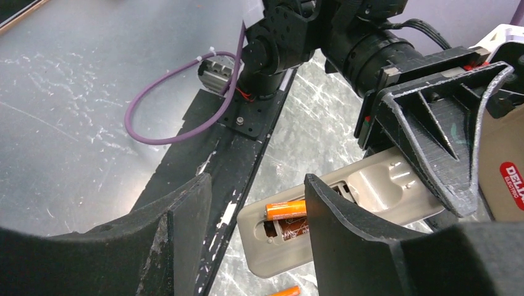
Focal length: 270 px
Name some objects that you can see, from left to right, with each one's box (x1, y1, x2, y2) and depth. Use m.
- orange cylindrical battery: [266, 200, 306, 221], 0.168 m
- cardboard box: [479, 105, 524, 221], 0.435 m

